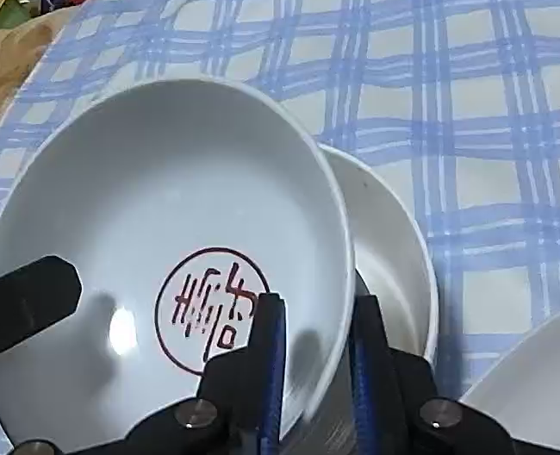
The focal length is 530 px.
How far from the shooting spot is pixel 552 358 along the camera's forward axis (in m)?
0.156

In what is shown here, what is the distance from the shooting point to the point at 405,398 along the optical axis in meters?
0.087

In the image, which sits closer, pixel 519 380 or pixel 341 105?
pixel 519 380

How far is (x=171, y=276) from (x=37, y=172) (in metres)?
0.055

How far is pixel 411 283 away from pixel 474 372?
4.9cm

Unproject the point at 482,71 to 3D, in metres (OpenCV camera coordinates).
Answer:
(0.110, -0.084, 0.265)

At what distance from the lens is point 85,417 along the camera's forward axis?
15.4cm

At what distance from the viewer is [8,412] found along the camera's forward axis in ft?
0.444

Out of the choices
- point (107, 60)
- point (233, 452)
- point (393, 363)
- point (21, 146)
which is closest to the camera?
point (233, 452)

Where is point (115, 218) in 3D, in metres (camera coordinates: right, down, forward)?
(-0.055, -0.002, 0.173)

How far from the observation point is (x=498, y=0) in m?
0.289

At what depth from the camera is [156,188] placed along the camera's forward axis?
6.69 inches

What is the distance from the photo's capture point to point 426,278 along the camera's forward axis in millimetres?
168

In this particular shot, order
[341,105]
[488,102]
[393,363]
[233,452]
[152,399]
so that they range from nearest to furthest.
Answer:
[233,452], [393,363], [152,399], [488,102], [341,105]

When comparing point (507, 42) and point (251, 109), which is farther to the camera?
point (507, 42)

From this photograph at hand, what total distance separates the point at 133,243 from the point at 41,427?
0.225ft

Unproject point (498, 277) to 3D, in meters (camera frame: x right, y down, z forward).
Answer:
(0.090, 0.022, 0.207)

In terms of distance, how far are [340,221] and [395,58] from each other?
21.3 centimetres

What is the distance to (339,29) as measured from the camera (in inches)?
12.84

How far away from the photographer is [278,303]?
4.57 inches

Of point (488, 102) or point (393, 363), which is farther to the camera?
point (488, 102)

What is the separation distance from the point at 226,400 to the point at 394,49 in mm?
263

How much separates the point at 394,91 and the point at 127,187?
0.170m
